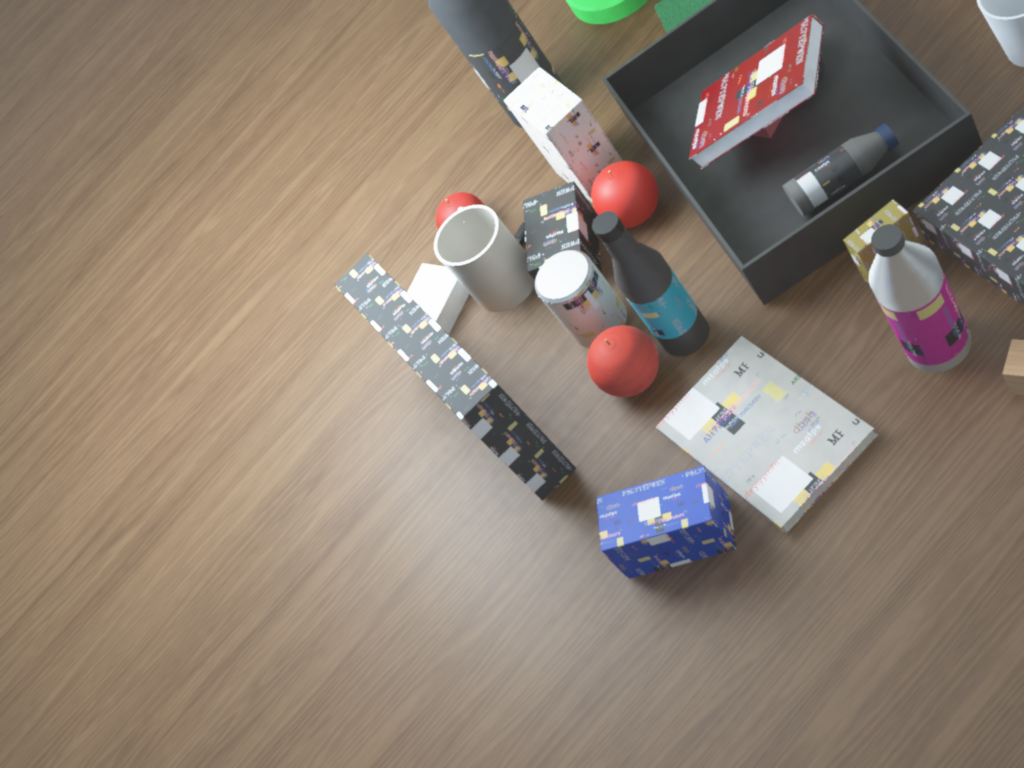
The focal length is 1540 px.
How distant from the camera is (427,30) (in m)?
2.330

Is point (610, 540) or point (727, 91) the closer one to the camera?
point (610, 540)

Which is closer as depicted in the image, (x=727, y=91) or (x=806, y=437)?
(x=806, y=437)

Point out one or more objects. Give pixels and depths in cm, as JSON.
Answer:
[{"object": "box", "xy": [439, 294], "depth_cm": 198.1}]

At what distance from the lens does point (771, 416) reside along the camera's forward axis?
167.7 cm

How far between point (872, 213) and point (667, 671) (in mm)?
566

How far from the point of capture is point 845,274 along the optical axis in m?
1.746

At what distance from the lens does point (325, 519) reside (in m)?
1.925

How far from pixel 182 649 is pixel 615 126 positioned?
877 millimetres

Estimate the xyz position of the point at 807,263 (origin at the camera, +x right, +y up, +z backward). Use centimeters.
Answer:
(33.7, 13.7, -175.4)

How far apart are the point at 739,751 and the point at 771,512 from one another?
0.253 metres

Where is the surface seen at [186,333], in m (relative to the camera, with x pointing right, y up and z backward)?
(-0.473, 0.073, -2.234)

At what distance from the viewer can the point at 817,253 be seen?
1748mm

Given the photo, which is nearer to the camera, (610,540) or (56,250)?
(610,540)

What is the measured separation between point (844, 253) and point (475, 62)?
56.7 centimetres

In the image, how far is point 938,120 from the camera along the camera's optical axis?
1791mm

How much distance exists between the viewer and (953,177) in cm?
167.5

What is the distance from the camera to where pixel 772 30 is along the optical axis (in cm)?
198.9
